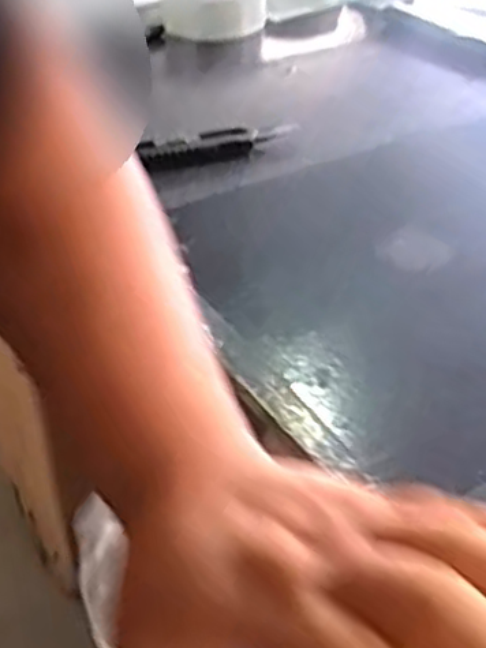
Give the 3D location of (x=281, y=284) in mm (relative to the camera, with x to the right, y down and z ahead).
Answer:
(28, -29, 673)

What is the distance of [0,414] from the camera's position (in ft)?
4.530

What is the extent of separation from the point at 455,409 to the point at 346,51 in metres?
0.623

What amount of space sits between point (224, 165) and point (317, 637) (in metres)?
0.618

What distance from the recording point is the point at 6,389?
1293 mm

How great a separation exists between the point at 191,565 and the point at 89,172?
174mm

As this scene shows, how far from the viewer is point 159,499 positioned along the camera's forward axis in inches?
12.13

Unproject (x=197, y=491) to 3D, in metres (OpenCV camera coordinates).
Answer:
(-0.016, 0.057, 0.303)

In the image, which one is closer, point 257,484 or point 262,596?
point 262,596

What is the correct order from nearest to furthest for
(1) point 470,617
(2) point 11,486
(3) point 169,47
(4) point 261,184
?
(1) point 470,617, (4) point 261,184, (3) point 169,47, (2) point 11,486

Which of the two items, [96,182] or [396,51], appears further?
[396,51]

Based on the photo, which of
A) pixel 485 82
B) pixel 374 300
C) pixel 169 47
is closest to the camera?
pixel 374 300

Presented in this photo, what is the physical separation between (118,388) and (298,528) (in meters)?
0.092

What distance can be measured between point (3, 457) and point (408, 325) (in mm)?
1064

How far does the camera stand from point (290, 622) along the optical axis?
0.834ft

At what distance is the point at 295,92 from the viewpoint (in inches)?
38.88

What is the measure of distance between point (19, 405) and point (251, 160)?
642 millimetres

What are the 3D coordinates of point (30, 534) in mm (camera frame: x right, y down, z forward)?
(-380, 376, 1576)

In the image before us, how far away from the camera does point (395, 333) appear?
623mm

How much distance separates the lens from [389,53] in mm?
1051

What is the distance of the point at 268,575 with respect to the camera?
271mm

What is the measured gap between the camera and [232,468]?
30.9 cm

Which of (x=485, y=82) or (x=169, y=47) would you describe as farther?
(x=169, y=47)
